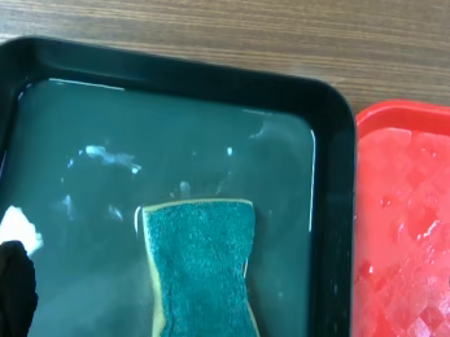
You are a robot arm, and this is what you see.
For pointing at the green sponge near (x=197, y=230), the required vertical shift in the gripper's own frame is down.
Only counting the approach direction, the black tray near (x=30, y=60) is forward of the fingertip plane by 5.2 in.
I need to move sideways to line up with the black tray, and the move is 4.2 in to the left.
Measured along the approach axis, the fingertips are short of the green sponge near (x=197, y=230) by 3.4 in.
